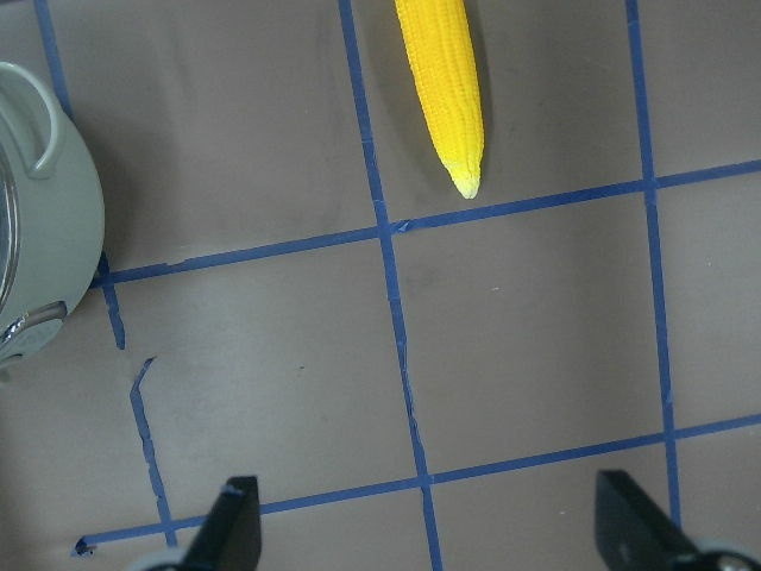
Measured at the fingertips, my distance to the corn at pixel <434, 24> is 360 mm.
Measured at the fingertips, my distance to the pot at pixel <51, 196> is 333 mm.
